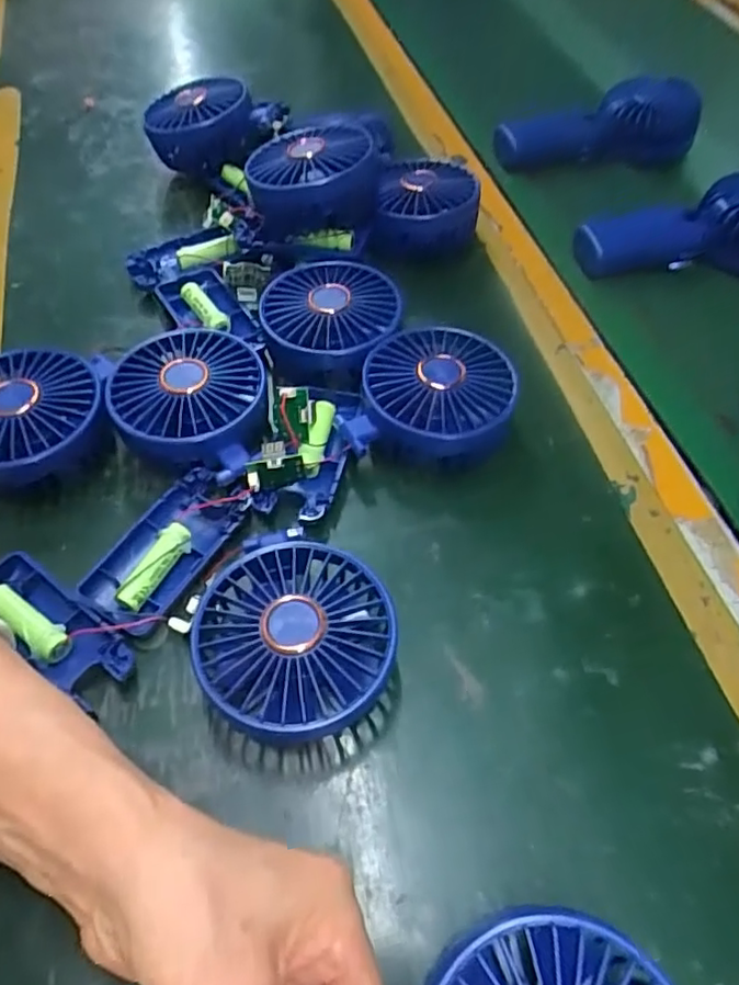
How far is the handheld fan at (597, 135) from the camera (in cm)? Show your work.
Edge pixels: (498, 126), (700, 119)
Real size ~ 17.4 cm
Apparent size = sqrt((700 - 498)**2 + (126 - 119)**2) = 202 px
Focal length ~ 670 px
Depth = focal length * real size / apparent size = 670 * 17.4 / 202 = 57.7 cm
